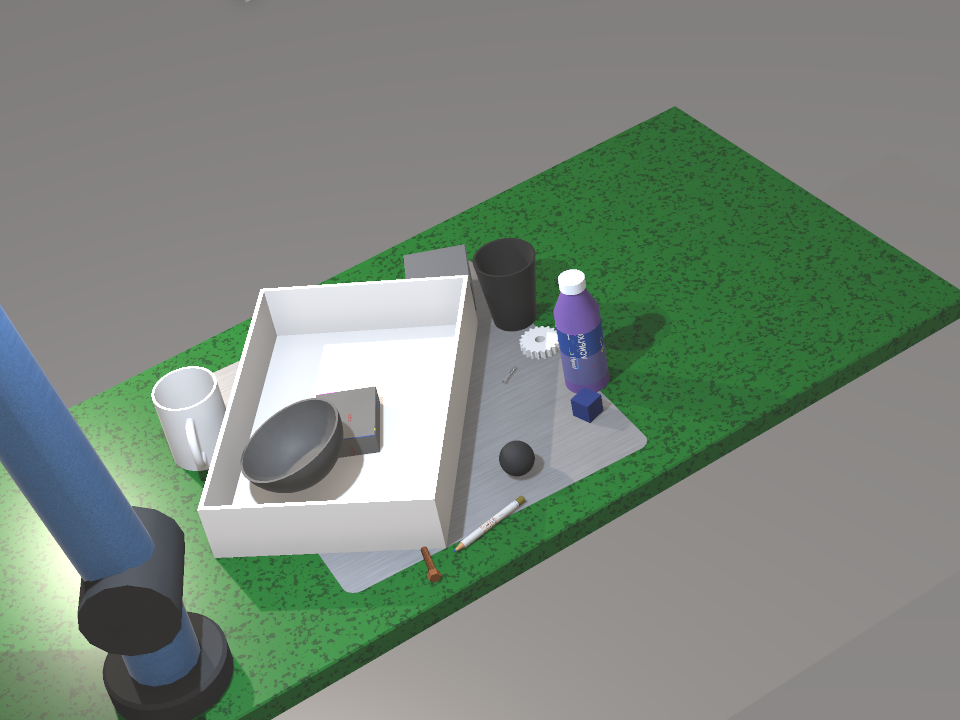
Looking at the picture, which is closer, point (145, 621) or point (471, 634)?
point (145, 621)

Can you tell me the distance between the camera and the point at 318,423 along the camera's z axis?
2083mm

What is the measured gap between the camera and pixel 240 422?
2.12m

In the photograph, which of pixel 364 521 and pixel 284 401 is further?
pixel 284 401

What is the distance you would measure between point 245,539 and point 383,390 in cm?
28.5

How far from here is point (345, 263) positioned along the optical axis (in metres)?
3.63

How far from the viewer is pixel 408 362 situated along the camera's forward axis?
221.5cm

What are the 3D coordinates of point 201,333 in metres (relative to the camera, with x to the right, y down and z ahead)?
(-0.537, -0.051, 3.533)

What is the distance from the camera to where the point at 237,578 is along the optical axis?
1.99m

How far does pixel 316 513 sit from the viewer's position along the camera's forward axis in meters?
1.96

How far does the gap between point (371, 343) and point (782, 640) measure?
879 mm

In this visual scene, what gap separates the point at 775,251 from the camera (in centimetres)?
227.3

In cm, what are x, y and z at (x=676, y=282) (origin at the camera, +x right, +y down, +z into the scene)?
(24.2, -9.6, 225.7)

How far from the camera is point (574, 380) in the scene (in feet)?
6.94

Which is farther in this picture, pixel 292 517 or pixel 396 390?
pixel 396 390

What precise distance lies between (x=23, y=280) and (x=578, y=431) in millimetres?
1997

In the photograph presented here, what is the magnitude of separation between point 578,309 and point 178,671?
594 mm
